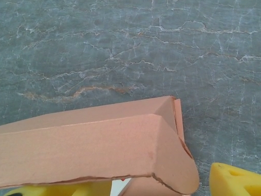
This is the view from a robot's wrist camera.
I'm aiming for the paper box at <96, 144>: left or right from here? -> left
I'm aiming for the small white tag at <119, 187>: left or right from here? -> left
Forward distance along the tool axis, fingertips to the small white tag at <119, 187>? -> 7.5 centimeters
